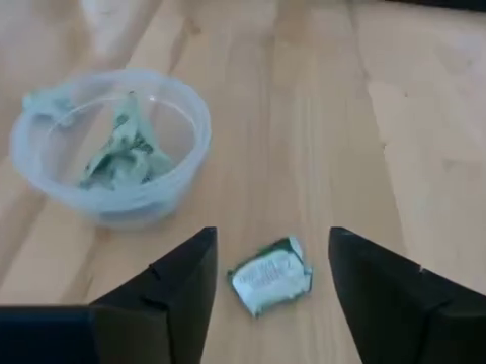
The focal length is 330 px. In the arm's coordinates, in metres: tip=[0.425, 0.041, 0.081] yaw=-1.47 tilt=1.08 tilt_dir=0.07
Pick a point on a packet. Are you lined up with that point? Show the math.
Packet: at (268, 276)
Where the gripper would land if lowered straight down: (250, 323)
Error right in the picture ≈ 0.010 m
Error up in the picture ≈ 0.024 m
Picture right, in the arm's axes = (cos(yaw), sin(yaw)) = (cos(-1.47), sin(-1.47)) = (0.101, -0.995)
Picture up, in the arm's axes = (-sin(yaw), cos(yaw)) = (0.995, 0.101)
Move = error right × picture right + error up × picture up = 0.010 × (0.101, -0.995) + 0.024 × (0.995, 0.101) = (0.025, -0.008) m
Goal = tip + move = (0.425, 0.041) + (0.025, -0.008) = (0.450, 0.033) m
Distance to move = √(0.025² + (-0.008)²) = 0.026 m
Lined up (within 0.02 m)? 0.026 ≥ 0.02, so no
